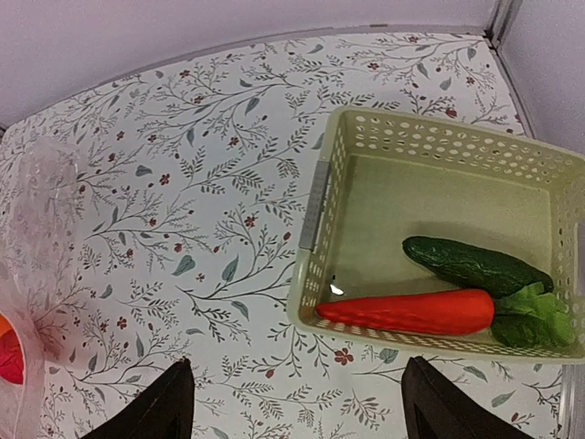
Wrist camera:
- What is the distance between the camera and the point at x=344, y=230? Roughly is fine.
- 33 centimeters
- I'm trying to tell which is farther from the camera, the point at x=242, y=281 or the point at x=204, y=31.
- the point at x=204, y=31
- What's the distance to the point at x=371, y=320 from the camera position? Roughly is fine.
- 27 centimeters
